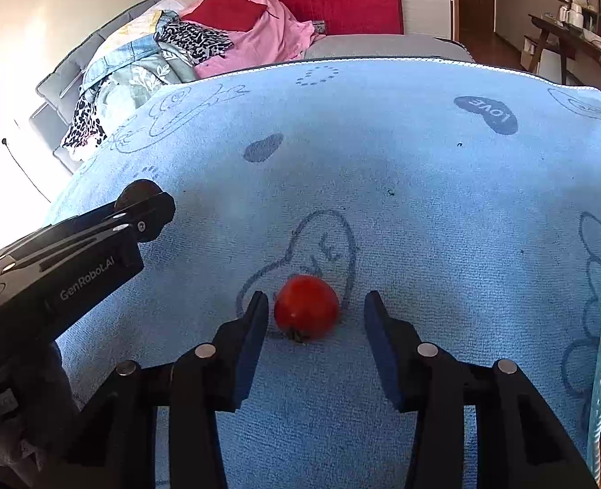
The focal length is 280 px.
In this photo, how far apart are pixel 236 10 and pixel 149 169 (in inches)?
64.43

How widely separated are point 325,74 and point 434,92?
14.4cm

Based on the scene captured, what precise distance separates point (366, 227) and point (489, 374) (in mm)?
106

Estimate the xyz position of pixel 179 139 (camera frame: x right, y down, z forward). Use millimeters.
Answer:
(-132, -112, 262)

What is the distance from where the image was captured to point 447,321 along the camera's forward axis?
0.371ft

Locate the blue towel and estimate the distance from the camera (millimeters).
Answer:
[406, 169], 173 millimeters

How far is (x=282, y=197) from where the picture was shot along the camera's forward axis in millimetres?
182

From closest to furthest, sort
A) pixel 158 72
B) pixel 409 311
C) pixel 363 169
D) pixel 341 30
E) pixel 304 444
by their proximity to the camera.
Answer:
pixel 304 444 < pixel 409 311 < pixel 363 169 < pixel 158 72 < pixel 341 30

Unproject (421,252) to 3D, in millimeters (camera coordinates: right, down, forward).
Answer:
(65, 5, 137)

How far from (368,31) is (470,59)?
4.830ft

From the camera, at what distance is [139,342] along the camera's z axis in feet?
0.458

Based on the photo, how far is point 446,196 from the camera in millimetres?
153

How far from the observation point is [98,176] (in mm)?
270

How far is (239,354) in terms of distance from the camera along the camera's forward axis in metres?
0.077

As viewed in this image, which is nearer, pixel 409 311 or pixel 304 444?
pixel 304 444

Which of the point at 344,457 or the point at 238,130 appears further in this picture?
the point at 238,130

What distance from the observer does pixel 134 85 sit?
696mm

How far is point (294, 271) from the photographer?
149mm
